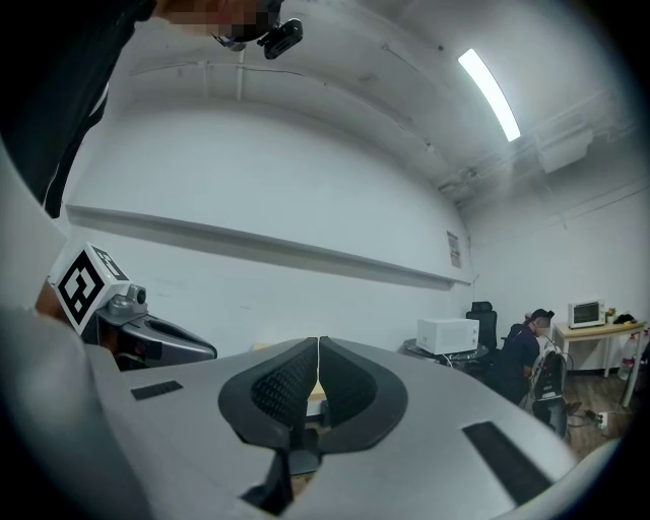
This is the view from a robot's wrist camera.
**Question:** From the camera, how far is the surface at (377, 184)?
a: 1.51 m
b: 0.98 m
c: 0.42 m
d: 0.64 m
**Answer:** a

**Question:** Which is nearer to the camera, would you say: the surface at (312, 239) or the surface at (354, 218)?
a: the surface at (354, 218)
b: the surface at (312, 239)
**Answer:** b

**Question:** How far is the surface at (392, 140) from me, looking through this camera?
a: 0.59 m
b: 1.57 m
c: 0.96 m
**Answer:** b

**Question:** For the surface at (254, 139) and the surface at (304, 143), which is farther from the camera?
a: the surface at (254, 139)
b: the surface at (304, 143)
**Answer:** b

